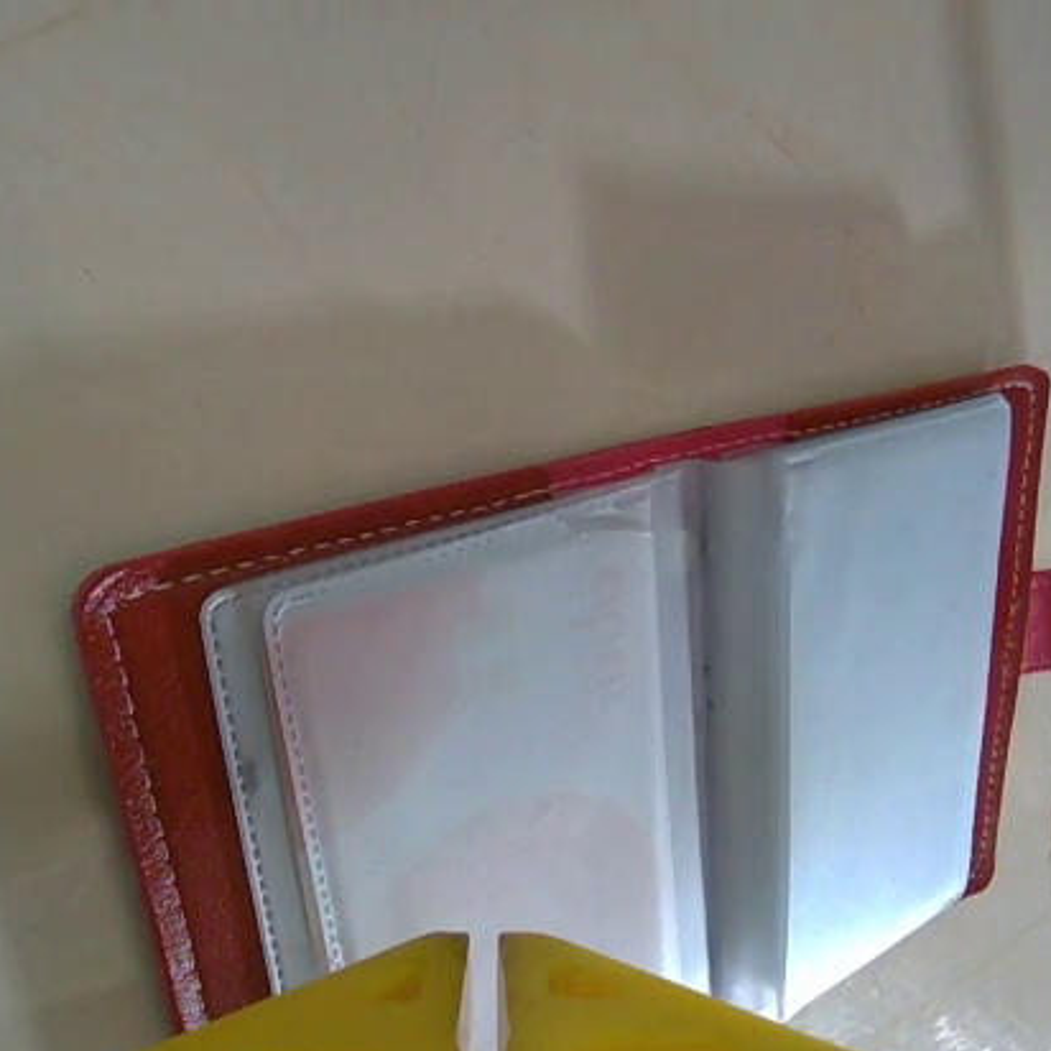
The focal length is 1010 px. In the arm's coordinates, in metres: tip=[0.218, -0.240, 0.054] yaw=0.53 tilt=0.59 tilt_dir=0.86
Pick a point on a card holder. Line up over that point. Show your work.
Card holder: pixel (156, 741)
Spot straight below the gripper: (348, 853)
Gap right in the image ≈ -0.020 m
Gap up in the image ≈ 0.017 m
Image right, in the arm's axes = (cos(yaw), sin(yaw)) = (cos(0.53), sin(0.53)) = (0.863, 0.506)
Image up, in the arm's axes = (-sin(yaw), cos(yaw)) = (-0.506, 0.863)
Move = gap right × image right + gap up × image up = -0.020 × (0.863, 0.506) + 0.017 × (-0.506, 0.863) = (-0.026, 0.005) m
Target = tip + move = (0.218, -0.240) + (-0.026, 0.005) = (0.192, -0.235) m
Length of the move = √((-0.026)² + 0.005²) = 0.026 m
Already lined up (within 0.02 m)? 0.026 ≥ 0.02, so no
